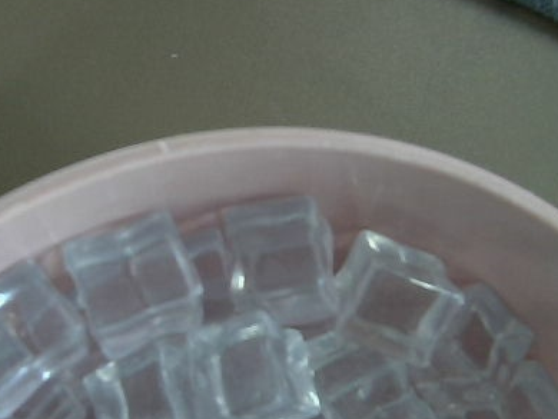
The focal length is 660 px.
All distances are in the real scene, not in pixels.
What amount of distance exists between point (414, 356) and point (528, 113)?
126 mm

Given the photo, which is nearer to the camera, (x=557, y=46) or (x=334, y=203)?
(x=334, y=203)

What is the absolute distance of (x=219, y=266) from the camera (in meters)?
0.14

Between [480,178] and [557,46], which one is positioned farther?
[557,46]

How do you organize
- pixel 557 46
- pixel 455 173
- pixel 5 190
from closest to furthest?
pixel 455 173 < pixel 5 190 < pixel 557 46

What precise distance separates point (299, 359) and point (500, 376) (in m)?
0.05

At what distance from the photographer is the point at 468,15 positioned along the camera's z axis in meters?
0.24

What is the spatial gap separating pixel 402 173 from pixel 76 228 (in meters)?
0.06

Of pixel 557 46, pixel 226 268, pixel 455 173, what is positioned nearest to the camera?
pixel 455 173

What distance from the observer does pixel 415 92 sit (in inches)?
9.20

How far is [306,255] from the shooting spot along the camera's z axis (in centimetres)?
14.6

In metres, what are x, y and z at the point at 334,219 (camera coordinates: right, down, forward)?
(0.012, 0.002, 0.148)

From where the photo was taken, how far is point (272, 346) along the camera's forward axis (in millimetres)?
147

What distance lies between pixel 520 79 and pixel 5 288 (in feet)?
0.63

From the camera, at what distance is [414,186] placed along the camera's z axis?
5.14 inches

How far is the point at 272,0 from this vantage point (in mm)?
224

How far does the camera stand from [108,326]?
0.14 m

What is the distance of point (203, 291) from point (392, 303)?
4.3 centimetres

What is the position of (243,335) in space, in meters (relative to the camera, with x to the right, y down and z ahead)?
(-0.008, 0.028, 0.145)

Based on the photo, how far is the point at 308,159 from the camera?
0.403 ft

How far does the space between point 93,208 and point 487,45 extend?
17.3 centimetres

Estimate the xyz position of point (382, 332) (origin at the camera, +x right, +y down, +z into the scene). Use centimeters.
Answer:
(2.4, 2.8, 15.3)

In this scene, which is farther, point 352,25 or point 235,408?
point 352,25
